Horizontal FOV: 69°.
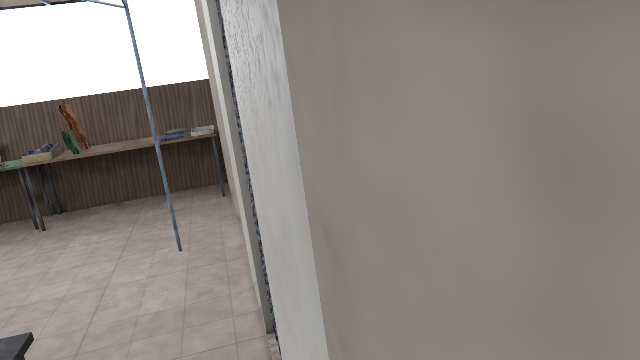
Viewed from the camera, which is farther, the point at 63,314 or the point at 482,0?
the point at 63,314

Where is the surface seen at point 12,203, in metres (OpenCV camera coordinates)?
(-3.805, 0.291, 5.746)

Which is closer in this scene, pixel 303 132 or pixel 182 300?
pixel 303 132

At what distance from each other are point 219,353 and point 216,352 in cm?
2.3

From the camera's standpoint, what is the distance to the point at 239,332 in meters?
2.666

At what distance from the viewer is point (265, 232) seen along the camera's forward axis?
1187 mm

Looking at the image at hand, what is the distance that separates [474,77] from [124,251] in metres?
4.522

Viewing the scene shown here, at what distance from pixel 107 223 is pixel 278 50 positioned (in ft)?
17.278

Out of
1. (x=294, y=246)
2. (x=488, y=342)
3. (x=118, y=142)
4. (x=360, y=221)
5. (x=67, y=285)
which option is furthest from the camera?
(x=118, y=142)

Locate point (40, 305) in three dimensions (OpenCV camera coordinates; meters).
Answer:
(-2.022, 0.908, 3.360)

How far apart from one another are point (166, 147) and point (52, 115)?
1365mm

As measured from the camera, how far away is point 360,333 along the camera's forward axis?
0.368m

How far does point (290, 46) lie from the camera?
428mm

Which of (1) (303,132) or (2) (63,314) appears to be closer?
(1) (303,132)

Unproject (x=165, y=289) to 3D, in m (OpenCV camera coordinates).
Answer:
(-1.113, 0.788, 3.344)

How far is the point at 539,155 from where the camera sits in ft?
0.411

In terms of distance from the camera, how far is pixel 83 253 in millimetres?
4320

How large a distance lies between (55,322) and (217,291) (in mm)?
1068

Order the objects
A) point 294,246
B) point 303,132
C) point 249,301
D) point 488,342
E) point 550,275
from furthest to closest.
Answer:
1. point 249,301
2. point 294,246
3. point 303,132
4. point 488,342
5. point 550,275

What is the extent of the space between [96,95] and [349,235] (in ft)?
20.151

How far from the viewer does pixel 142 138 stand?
589.7 cm

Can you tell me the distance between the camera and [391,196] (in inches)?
9.53

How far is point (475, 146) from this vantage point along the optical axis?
0.509 feet
